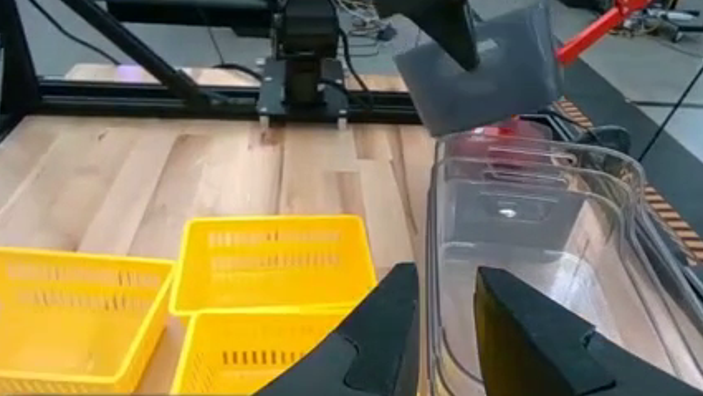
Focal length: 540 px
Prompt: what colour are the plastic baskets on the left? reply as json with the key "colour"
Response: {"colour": "yellow"}

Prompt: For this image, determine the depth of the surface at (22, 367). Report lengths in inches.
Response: Roughly 16.2 in.

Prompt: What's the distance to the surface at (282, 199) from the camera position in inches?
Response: It's about 23.8 in away.

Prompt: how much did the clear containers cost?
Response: can't tell from the photo

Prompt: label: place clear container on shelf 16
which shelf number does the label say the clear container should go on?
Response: shelf 16

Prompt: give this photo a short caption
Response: robot workspace with baskets and clear containers

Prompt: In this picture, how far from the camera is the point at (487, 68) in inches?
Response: 17.5 in.

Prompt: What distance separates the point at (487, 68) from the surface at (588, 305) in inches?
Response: roughly 9.0 in

